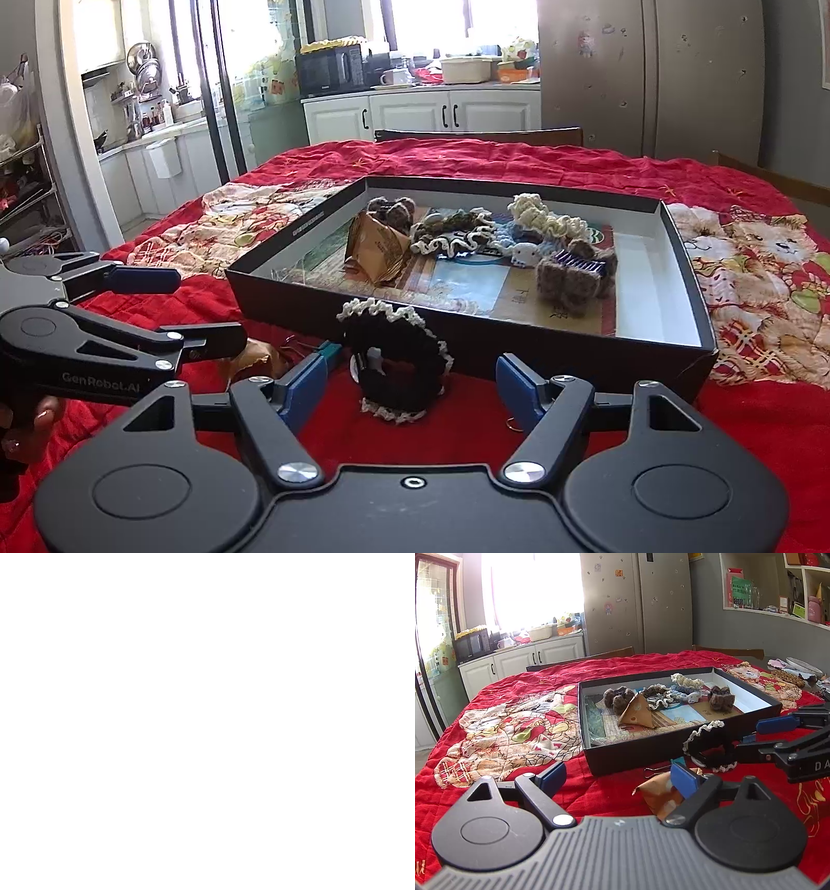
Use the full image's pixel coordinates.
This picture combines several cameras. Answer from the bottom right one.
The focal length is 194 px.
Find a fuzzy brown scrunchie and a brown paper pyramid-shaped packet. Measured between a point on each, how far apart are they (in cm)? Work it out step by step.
Fuzzy brown scrunchie: at (618, 697), depth ≈ 30.0 cm
Brown paper pyramid-shaped packet: at (638, 711), depth ≈ 26.6 cm
Gap in the image plane ≈ 3.6 cm
Depth gap = 30.0 - 26.6 = 3.4 cm
Straight-line distance = √(gap in the image plane² + depth gap²) = √(3.6² + 3.4²) = 5.0 cm
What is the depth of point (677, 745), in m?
0.211
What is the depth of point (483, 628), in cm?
134.2
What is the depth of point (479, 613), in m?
1.503
